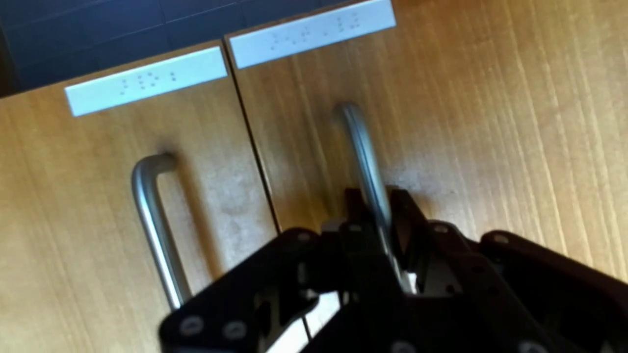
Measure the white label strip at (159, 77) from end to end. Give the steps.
True span ~ 7.7 cm
Opposite edges: (68, 102), (223, 60)
Span in the image = sqrt((223 - 68)**2 + (102 - 60)**2) = 161 px
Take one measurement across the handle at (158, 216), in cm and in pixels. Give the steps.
True span ~ 6.3 cm
Opposite edges: (151, 156), (169, 304)
Span in the image = sqrt((169 - 151)**2 + (304 - 156)**2) = 149 px
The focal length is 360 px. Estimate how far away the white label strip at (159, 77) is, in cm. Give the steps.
Depth = focal length * true span / span in the image = 360 * 7.7 / 161 = 17.2 cm
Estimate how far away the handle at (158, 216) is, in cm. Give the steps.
Depth = focal length * true span / span in the image = 360 * 6.3 / 149 = 15.2 cm
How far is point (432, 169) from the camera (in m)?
0.171
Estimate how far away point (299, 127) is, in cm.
17.1
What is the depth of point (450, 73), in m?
0.168
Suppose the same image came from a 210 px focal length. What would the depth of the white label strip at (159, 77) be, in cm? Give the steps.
Depth = focal length * true span / span in the image = 210 * 7.7 / 161 = 10.0 cm
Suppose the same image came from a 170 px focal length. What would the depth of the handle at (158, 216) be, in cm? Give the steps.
Depth = focal length * true span / span in the image = 170 * 6.3 / 149 = 7.2 cm
